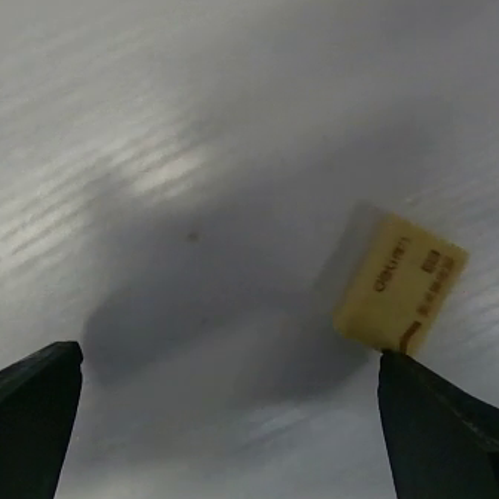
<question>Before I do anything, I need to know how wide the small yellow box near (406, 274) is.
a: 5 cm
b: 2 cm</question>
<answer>b</answer>
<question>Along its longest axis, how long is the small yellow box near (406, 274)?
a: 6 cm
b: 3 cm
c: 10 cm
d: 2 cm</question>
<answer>b</answer>
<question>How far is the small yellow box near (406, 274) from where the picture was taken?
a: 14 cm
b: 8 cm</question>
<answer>a</answer>
